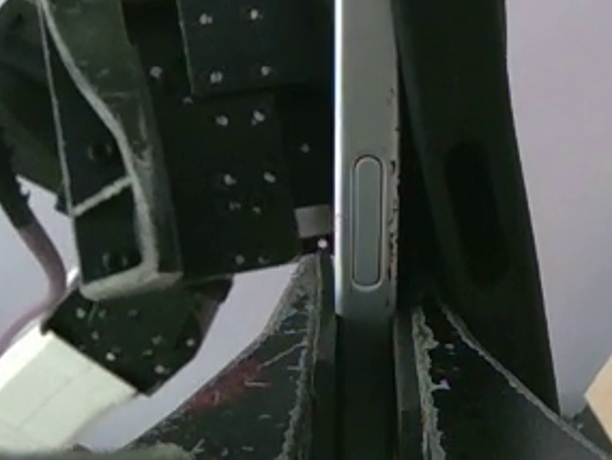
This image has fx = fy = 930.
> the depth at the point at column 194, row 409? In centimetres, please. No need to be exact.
9cm
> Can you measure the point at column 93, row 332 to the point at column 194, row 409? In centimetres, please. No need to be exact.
33cm
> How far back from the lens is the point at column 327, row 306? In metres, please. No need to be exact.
0.12m
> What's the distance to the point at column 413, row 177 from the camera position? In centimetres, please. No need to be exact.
11cm
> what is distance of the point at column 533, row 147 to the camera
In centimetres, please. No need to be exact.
77cm
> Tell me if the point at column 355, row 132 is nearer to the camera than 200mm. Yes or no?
yes
